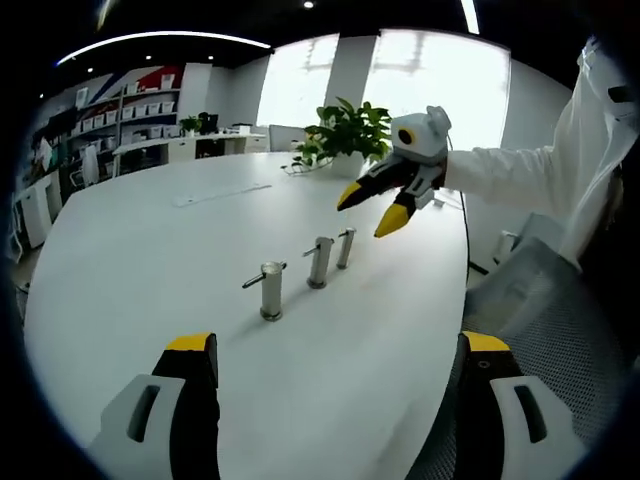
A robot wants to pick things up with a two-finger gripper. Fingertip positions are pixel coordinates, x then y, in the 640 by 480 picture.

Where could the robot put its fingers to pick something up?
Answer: [[243, 281], [299, 303]]

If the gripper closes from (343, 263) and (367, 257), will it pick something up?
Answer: No

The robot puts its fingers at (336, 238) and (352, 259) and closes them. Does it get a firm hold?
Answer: Yes

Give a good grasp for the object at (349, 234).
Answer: [[335, 241], [356, 254]]

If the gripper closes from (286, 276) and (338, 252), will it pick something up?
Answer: Yes

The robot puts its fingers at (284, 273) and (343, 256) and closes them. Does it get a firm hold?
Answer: Yes

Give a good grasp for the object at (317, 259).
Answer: [[300, 251], [340, 273]]

